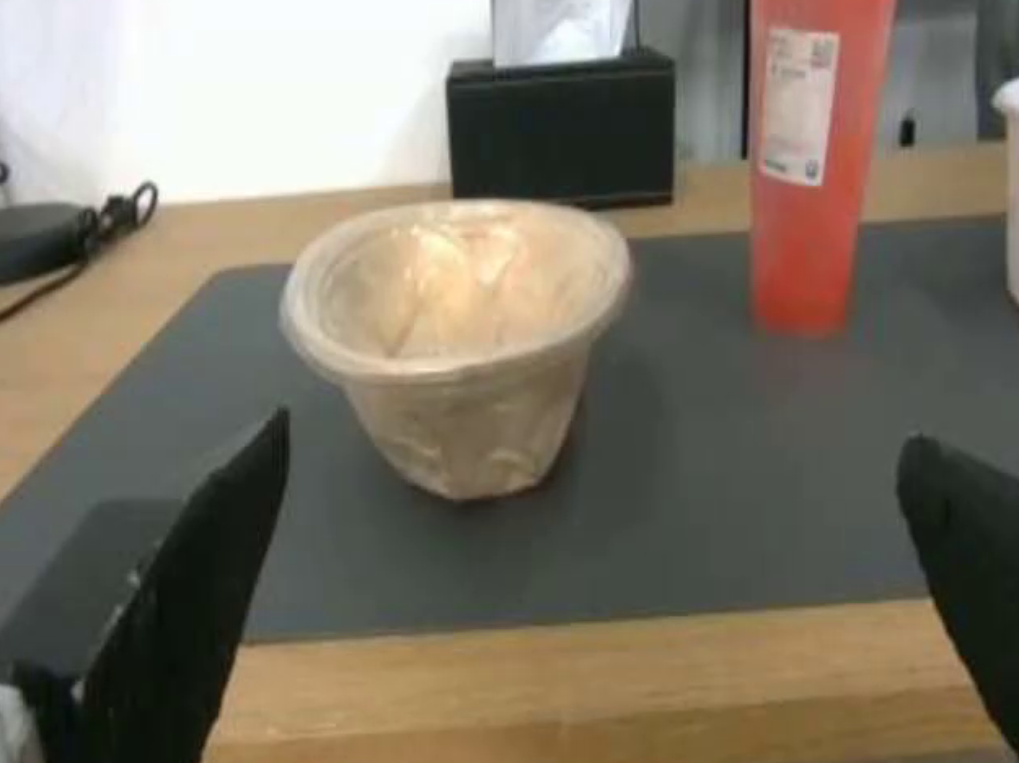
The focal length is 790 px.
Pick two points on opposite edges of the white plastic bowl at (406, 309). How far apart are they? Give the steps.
Actual size: about 13.7 cm
Edge pixels: (295, 262), (582, 384)
Apparent size = sqrt((582 - 295)^2 + (384 - 262)^2) = 312 px
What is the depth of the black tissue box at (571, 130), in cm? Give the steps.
Actual size: about 19.4 cm
Edge pixels: (449, 138), (673, 124)
Apparent size = sqrt((673 - 449)^2 + (138 - 124)^2) = 224 px
Distance from the camera = focal length * actual size / apparent size = 790 * 19.4 / 224 = 68.4 cm
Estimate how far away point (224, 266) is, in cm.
64.3
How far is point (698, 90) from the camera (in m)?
2.94
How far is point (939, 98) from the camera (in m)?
2.65
